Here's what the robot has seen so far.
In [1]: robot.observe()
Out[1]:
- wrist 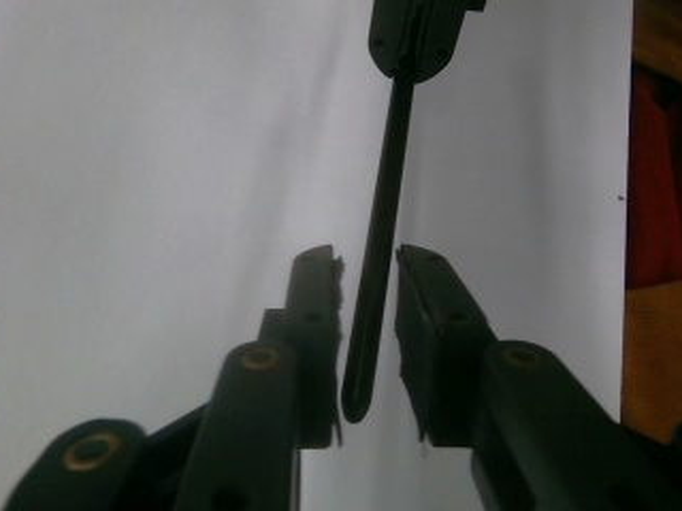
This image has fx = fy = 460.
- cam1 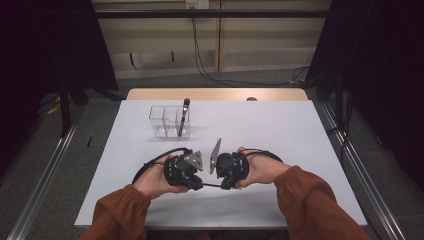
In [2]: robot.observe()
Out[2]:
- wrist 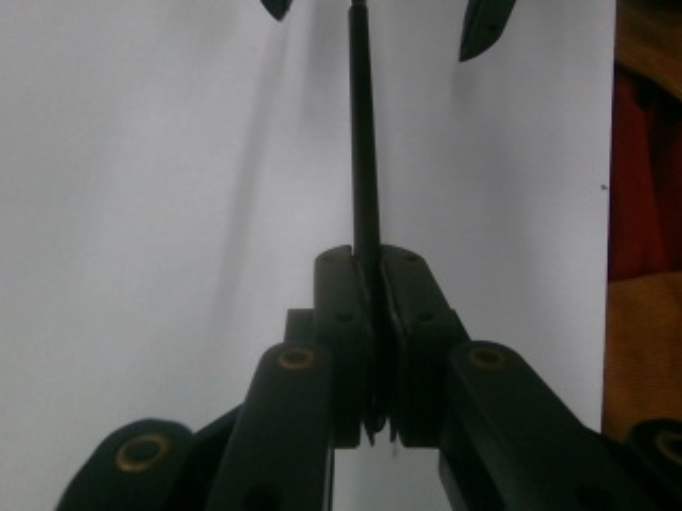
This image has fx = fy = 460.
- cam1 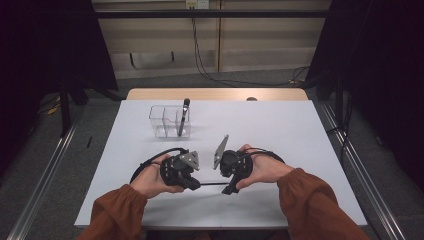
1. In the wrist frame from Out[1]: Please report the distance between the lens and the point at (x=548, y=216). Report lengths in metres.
around 0.171 metres
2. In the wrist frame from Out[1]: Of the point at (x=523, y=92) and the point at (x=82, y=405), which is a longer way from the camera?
the point at (x=523, y=92)
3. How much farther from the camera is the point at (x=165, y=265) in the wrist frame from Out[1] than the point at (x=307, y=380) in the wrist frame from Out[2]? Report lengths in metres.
0.089 metres
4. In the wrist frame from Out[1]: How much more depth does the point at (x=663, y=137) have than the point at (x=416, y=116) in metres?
around 0.064 metres
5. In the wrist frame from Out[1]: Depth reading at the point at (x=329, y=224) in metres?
around 0.165 metres
